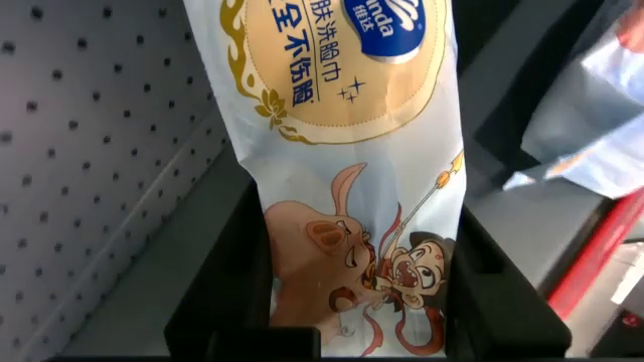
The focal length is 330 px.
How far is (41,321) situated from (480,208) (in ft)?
1.294

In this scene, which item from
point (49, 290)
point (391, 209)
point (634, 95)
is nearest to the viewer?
point (391, 209)

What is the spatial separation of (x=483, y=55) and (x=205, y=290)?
0.289 m

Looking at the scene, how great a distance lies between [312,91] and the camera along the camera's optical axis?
0.297ft

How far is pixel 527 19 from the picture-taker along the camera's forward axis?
272 mm

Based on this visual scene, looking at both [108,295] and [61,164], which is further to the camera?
[108,295]

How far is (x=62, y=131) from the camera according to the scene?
0.233m

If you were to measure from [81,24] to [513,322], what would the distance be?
269 millimetres

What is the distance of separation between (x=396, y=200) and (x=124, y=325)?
1.131 feet

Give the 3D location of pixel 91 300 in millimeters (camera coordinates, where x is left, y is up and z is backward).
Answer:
(228, -111, -333)

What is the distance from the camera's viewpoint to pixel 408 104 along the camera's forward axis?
0.090 metres

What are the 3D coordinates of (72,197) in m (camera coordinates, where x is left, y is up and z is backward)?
(0.195, -0.007, -0.264)

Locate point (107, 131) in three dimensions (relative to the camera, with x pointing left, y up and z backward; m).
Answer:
(0.162, 0.045, -0.254)

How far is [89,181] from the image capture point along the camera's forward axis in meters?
0.266

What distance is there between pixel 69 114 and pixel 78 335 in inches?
9.74

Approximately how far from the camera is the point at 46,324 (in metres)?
0.312

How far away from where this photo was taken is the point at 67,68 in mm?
215

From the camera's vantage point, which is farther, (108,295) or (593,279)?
(108,295)

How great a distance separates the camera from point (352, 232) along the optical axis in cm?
9.8

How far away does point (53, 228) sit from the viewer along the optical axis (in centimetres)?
26.6

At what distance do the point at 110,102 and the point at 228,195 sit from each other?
128mm

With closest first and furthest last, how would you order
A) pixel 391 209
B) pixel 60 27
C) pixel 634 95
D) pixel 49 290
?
pixel 391 209, pixel 634 95, pixel 60 27, pixel 49 290

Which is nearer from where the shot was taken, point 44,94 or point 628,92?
point 628,92
